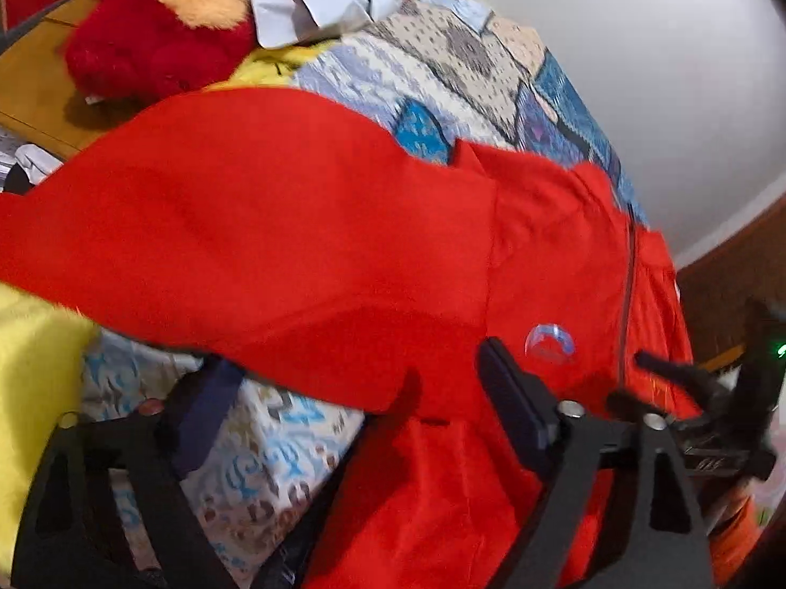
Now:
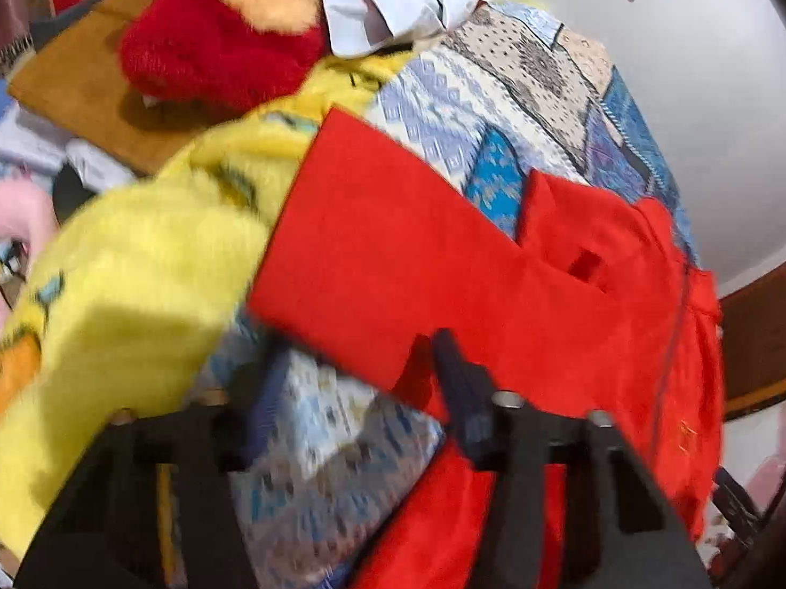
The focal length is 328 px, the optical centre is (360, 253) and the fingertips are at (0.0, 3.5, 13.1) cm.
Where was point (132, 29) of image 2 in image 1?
[75, 33]
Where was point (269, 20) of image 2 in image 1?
[200, 17]
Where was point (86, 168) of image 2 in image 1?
[34, 169]
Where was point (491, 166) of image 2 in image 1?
[412, 135]
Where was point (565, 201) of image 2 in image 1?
[494, 167]
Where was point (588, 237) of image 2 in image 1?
[523, 199]
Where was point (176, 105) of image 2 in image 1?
[117, 102]
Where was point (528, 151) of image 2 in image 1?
[453, 123]
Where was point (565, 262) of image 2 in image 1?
[499, 223]
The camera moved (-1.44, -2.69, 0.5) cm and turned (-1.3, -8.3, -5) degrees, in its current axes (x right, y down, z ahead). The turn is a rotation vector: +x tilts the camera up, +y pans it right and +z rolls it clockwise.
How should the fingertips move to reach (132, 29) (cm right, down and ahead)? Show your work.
Match in image 1: (75, 33)
Lens distortion: too large to triangulate
Estimated depth ~ 14.6 cm
Right of the camera ~ -16.1 cm
Down from the camera ~ -15.7 cm
From the fingertips = (right, down, depth) - fingertips = (-16.1, -15.7, 14.6) - (0.0, 3.5, 13.1) = (-16.1, -19.2, 1.5) cm
Between the fingers? no
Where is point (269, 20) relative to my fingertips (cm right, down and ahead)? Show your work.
Match in image 1: (200, 17)
Lens distortion: too large to triangulate
Estimated depth ~ 20.1 cm
Right of the camera ~ -7.1 cm
Down from the camera ~ -18.2 cm
From the fingertips = (right, down, depth) - fingertips = (-7.1, -18.2, 20.1) - (0.0, 3.5, 13.1) = (-7.1, -21.7, 7.0) cm
Between the fingers? no
